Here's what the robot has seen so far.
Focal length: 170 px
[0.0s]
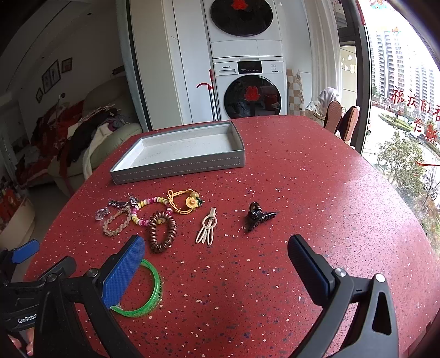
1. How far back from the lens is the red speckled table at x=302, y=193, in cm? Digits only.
24.1
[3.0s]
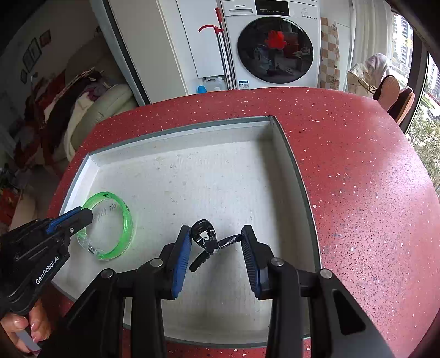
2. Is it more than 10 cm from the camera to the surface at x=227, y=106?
Yes.
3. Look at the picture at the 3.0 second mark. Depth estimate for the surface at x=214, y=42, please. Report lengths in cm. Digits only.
78.8
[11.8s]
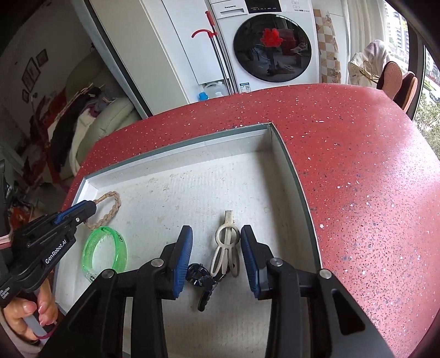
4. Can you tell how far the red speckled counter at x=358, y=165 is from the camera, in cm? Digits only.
13.5
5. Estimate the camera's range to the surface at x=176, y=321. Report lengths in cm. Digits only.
10.4
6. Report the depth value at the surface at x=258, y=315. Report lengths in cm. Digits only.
9.5
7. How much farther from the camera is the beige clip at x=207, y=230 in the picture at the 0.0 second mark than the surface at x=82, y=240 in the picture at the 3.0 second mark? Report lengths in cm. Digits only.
6.8
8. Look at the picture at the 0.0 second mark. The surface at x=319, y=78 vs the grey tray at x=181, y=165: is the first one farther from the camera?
Yes.
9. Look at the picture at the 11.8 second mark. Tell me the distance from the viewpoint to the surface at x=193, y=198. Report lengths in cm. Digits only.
17.0
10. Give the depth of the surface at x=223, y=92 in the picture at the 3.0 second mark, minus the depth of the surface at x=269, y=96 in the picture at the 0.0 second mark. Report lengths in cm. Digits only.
-91.7
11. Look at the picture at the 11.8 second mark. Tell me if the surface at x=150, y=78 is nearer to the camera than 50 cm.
No.
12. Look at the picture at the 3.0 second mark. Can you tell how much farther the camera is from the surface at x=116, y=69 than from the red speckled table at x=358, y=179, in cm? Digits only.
67.9
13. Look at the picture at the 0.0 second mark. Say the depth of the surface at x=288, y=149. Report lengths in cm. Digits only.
36.1
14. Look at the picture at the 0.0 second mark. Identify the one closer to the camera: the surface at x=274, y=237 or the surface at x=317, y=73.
surface at x=274, y=237
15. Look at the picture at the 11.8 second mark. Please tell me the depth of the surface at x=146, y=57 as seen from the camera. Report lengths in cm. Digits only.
61.8
